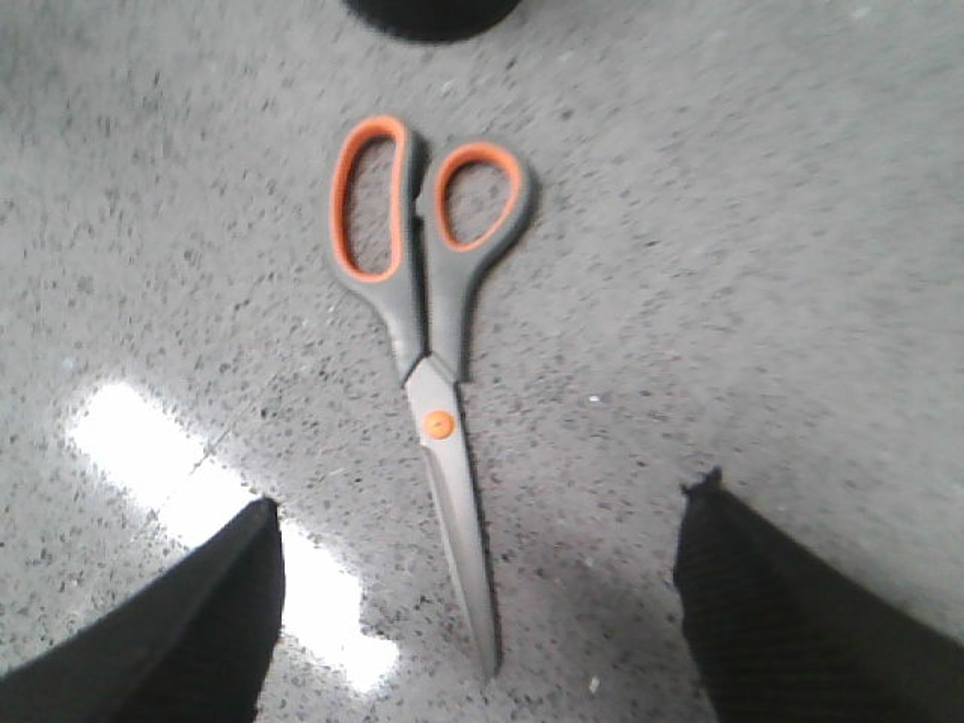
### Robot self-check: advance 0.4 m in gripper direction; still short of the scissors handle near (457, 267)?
no

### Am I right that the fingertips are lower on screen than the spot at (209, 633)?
no

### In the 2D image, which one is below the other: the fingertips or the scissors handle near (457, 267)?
the fingertips

